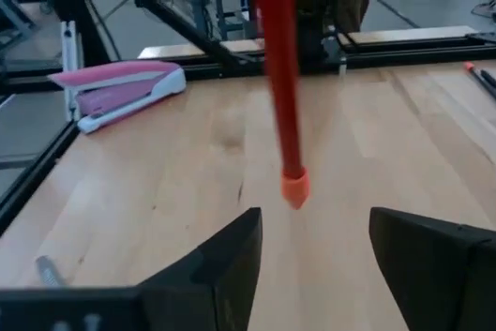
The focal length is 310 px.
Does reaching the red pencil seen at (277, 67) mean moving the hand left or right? left
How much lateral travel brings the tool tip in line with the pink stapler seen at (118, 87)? 25.7 cm left
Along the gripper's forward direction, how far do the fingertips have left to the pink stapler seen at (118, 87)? 34.4 cm
